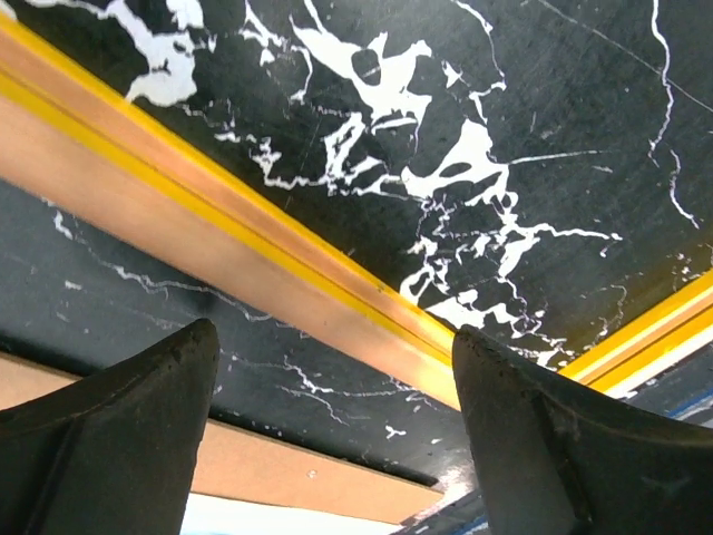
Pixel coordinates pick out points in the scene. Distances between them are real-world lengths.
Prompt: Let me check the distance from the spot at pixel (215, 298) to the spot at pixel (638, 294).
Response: 18.7cm.

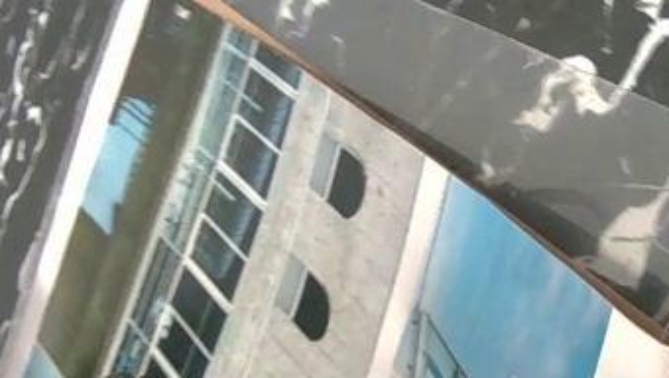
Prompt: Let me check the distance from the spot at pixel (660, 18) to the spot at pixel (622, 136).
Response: 2.7cm.

